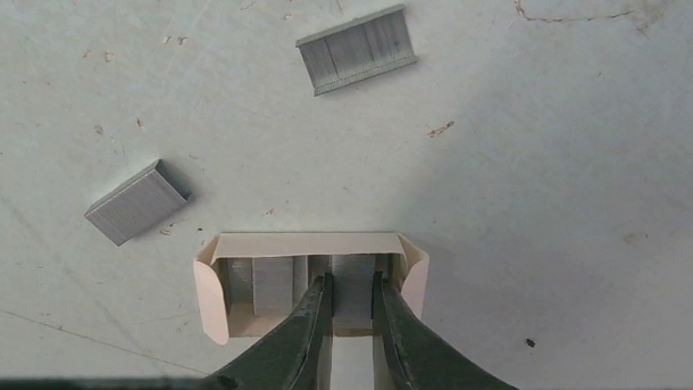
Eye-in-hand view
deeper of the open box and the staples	The open box
